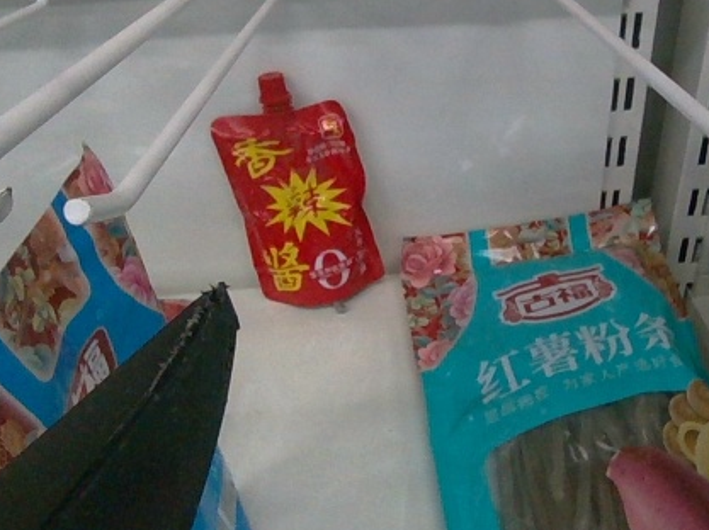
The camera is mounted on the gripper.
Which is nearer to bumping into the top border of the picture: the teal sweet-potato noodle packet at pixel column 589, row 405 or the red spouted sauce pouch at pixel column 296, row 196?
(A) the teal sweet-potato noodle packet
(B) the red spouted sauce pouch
B
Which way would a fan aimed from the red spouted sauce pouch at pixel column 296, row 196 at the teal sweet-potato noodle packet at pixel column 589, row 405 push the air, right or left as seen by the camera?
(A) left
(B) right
B
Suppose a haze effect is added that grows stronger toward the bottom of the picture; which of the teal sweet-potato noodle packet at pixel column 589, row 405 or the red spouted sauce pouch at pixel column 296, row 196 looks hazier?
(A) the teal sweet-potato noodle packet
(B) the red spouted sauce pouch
A
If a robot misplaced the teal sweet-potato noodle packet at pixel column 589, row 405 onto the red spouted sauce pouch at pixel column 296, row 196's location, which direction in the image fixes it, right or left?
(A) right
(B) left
A
